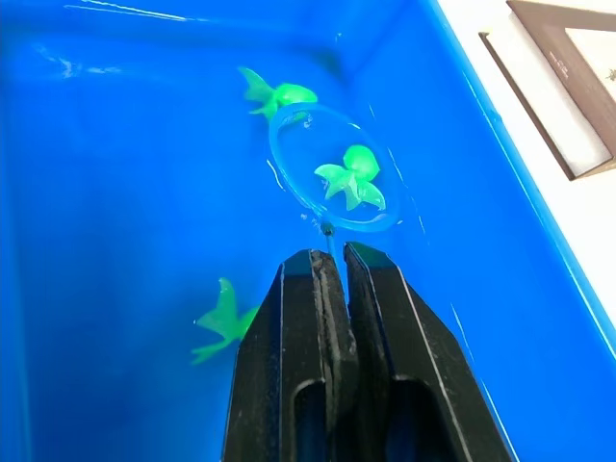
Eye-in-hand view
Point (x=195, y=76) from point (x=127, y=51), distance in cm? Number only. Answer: 3.2
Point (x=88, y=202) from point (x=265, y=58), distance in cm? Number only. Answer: 12.4
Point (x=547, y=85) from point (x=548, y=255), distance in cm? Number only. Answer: 23.2
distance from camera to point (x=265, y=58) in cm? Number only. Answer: 20.9
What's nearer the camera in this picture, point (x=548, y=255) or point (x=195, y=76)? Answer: point (x=548, y=255)
